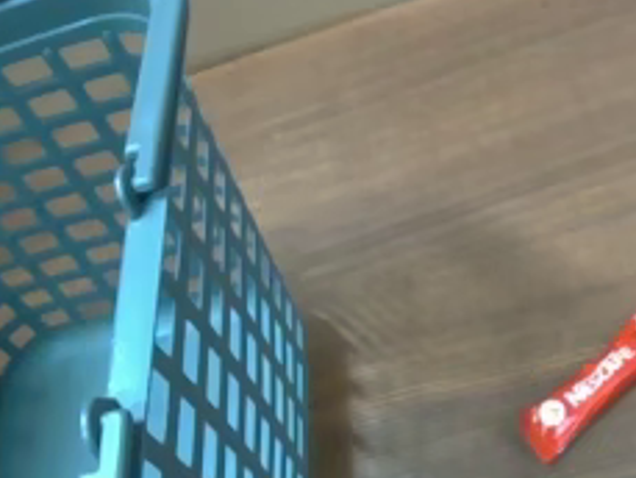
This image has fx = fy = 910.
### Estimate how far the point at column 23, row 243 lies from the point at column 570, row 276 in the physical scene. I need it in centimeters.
approx. 35.4 cm

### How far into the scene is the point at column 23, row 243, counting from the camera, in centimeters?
approx. 60.0 cm

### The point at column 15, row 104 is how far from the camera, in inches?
approx. 19.9 in

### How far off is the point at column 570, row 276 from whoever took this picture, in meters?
approx. 0.566 m

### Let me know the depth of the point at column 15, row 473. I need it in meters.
approx. 0.612 m

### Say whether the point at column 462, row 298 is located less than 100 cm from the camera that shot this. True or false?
true

